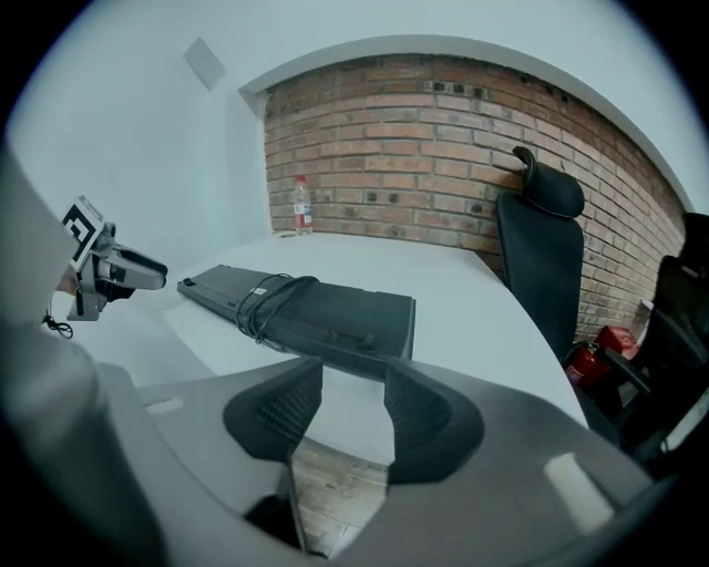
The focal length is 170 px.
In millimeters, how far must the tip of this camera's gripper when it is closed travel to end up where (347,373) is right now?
56

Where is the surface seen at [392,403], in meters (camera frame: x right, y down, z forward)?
(0.026, 0.084, 0.095)

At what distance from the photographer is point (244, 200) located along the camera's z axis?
610 millimetres

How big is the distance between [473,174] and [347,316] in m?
0.598

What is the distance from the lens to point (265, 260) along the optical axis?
0.412 metres

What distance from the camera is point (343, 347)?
0.144 m

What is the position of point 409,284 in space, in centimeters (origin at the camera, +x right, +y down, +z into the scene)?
(10.6, 1.0, 30.8)

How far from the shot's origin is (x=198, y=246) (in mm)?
491

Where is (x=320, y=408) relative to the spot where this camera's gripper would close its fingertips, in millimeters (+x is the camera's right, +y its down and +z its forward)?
(-20, 55, 11)

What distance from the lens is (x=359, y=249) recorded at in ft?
1.607

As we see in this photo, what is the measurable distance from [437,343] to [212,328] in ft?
0.967

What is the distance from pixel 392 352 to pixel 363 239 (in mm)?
496

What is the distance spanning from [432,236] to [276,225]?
2.291 ft

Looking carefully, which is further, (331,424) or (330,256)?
(330,256)

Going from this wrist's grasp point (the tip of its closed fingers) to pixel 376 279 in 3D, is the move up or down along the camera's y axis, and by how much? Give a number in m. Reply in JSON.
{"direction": "up", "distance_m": 0.051}

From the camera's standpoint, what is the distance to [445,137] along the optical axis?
401 mm

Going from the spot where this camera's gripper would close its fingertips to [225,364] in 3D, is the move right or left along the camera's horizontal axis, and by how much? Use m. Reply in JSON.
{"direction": "left", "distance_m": 0.131}

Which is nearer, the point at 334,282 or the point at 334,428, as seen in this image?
the point at 334,428

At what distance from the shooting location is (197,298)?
0.225 metres

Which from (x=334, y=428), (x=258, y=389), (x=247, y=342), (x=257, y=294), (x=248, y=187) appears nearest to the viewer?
(x=258, y=389)

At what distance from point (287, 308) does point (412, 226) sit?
1.703ft

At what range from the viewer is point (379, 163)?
0.508 m

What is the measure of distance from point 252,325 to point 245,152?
770 millimetres

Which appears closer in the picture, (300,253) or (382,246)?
(300,253)

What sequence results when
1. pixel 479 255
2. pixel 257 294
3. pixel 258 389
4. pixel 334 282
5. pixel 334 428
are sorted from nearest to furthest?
pixel 258 389 → pixel 334 428 → pixel 257 294 → pixel 334 282 → pixel 479 255

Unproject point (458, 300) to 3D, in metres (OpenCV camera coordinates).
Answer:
(0.177, 0.037, 0.256)

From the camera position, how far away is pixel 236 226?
60.9 centimetres
